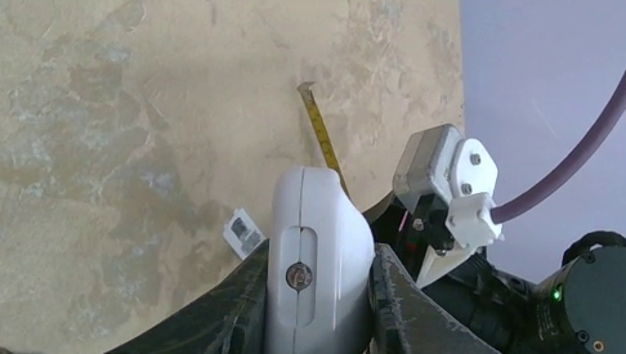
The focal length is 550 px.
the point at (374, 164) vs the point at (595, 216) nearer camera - The point at (374, 164).
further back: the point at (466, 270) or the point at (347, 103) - The point at (347, 103).
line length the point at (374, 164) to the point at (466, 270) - 23.2 cm.
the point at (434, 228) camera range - 24.9 cm.
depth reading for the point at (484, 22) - 76.0 cm.
